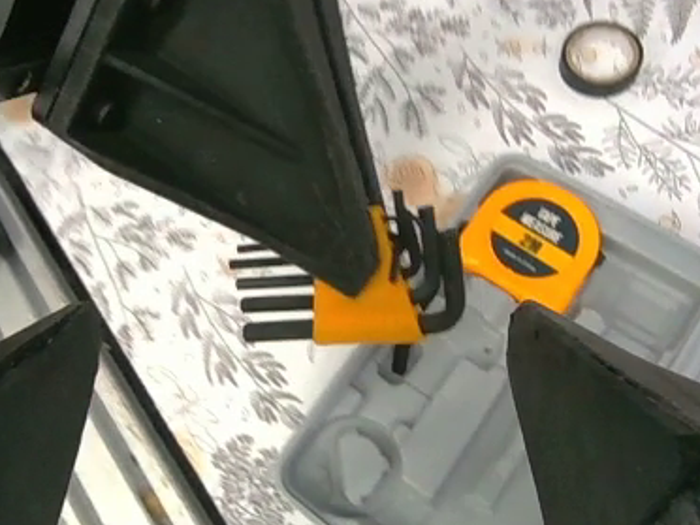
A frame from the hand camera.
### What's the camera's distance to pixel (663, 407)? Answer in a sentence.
From where the picture was taken, pixel (663, 407) is about 3.7 inches away.

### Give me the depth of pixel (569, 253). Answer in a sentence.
Measured from the camera, pixel (569, 253) is 13.7 inches away.

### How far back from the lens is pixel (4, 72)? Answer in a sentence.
Seen from the camera, pixel (4, 72) lies at a depth of 5.6 inches.

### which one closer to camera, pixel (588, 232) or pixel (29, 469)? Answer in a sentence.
Of pixel (588, 232) and pixel (29, 469), the camera is closer to pixel (29, 469).

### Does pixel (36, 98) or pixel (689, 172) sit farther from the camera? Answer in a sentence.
Of pixel (36, 98) and pixel (689, 172), the more distant from the viewpoint is pixel (689, 172).

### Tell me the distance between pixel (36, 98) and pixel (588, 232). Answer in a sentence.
A string stretched from pixel (36, 98) to pixel (588, 232) would measure 10.4 inches.

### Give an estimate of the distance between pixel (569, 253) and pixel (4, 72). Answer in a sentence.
The straight-line distance between pixel (569, 253) and pixel (4, 72) is 10.6 inches.

